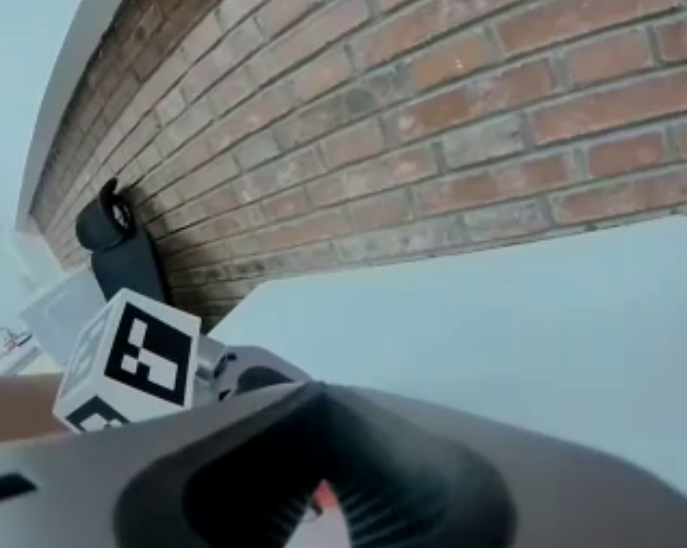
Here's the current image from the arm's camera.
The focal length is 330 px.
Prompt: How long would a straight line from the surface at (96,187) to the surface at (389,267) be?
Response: 40.4 inches

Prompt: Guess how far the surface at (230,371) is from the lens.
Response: 9.8 inches

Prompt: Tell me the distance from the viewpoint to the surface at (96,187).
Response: 36.7 inches

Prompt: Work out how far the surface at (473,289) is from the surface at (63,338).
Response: 50.6 inches

